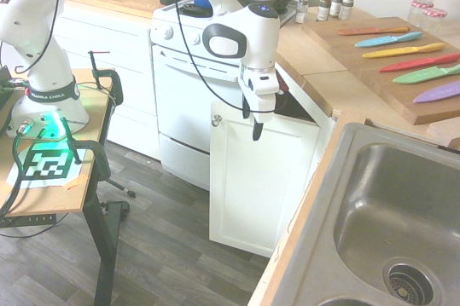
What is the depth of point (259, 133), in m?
0.923
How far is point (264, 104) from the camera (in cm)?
80.2
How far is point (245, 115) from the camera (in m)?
0.990
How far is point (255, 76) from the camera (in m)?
0.801
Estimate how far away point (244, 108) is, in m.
0.973
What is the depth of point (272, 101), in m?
0.804
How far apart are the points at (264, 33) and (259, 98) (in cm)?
14.8
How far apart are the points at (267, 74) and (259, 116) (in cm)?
10.2
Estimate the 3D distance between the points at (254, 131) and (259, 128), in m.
0.017
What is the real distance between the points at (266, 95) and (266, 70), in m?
0.062
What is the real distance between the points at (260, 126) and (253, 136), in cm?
4.3
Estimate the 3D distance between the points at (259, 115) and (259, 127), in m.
0.090
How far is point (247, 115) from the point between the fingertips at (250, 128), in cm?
4.4
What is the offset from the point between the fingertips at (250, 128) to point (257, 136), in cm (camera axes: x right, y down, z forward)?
1.6, 2.4, -3.9
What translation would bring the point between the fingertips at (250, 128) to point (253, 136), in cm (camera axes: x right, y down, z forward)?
0.6, 2.4, -4.2
